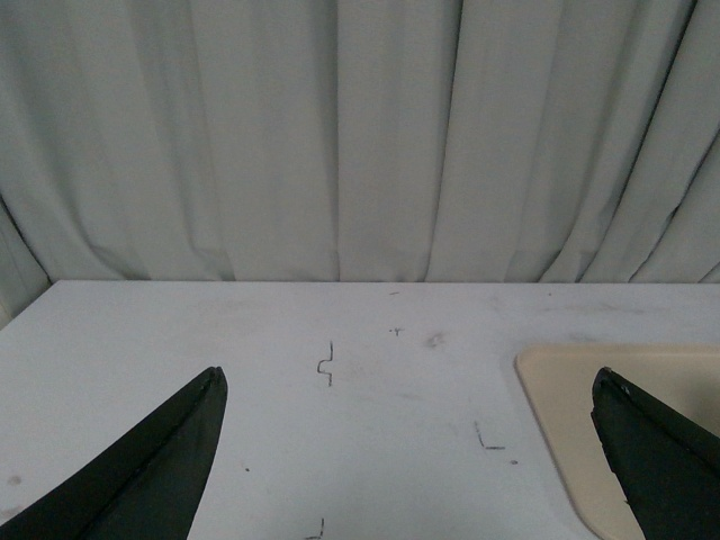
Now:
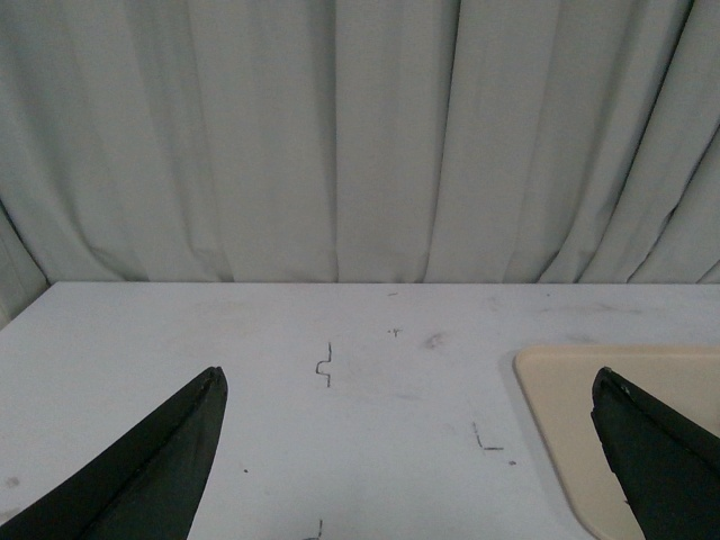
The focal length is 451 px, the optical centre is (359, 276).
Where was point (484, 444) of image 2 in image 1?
[485, 444]
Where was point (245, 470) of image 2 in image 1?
[247, 469]
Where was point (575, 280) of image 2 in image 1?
[577, 280]
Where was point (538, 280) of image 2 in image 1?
[539, 280]
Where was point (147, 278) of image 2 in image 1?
[149, 277]
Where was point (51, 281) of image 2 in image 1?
[52, 280]
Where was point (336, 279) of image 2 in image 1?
[338, 278]
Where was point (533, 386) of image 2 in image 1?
[535, 385]
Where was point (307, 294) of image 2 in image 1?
[309, 293]
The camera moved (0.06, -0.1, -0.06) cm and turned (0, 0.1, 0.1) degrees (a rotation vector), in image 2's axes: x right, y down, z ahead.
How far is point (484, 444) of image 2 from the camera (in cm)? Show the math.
Match in image 1: (485, 444)
Lens distortion: small
With the camera's turn undone = (485, 444) rotated by (0, -0.1, -0.1) degrees = (484, 444)
Shift in x = 484 - 484 = 0 px, too small to triangulate
Depth: about 39.6 cm
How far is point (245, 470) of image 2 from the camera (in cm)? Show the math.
Match in image 1: (247, 469)
Lens distortion: small
With the camera's turn undone = (247, 469) rotated by (0, -0.1, -0.1) degrees = (247, 469)
Shift in x = 247 - 245 = 2 px, too small to triangulate
Depth: about 37.3 cm
